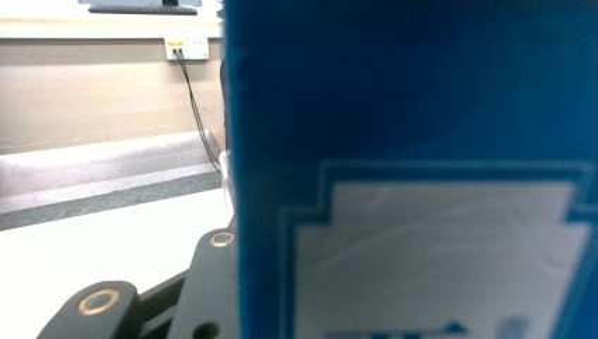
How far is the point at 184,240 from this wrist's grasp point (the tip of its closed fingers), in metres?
0.278

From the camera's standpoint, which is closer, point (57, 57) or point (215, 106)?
point (57, 57)

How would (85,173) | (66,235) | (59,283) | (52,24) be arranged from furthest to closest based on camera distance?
(85,173) → (52,24) → (66,235) → (59,283)

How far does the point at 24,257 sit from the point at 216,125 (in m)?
1.271

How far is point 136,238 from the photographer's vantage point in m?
0.342

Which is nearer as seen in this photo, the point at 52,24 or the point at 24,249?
the point at 24,249

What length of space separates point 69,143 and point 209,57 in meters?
0.704

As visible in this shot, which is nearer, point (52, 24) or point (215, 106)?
point (52, 24)

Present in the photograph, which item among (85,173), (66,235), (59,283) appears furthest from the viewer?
(85,173)

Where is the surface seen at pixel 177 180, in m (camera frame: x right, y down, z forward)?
(-0.621, 0.052, 1.550)

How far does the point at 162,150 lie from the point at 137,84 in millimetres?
333

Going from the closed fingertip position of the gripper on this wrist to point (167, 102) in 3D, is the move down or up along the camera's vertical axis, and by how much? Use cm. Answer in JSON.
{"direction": "up", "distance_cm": 31.2}

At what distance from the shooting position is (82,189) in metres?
1.408

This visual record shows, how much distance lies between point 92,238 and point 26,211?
53.18 inches

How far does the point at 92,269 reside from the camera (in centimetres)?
30.3

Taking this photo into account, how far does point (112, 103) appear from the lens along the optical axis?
129.3 cm

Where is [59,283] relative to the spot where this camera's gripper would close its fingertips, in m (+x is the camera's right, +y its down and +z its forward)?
(-0.236, 0.100, 0.174)

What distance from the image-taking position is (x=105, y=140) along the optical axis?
53.32 inches

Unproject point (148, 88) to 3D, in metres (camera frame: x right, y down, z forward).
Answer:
(-0.652, -0.353, 1.320)

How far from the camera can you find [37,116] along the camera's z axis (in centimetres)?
120.5

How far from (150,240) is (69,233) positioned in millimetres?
90

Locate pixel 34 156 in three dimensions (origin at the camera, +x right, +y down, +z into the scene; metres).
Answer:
(-1.109, -0.057, 1.271)

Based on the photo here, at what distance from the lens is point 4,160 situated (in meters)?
1.236

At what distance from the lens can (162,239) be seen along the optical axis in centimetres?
34.2

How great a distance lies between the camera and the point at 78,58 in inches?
46.45

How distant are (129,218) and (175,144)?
3.998ft
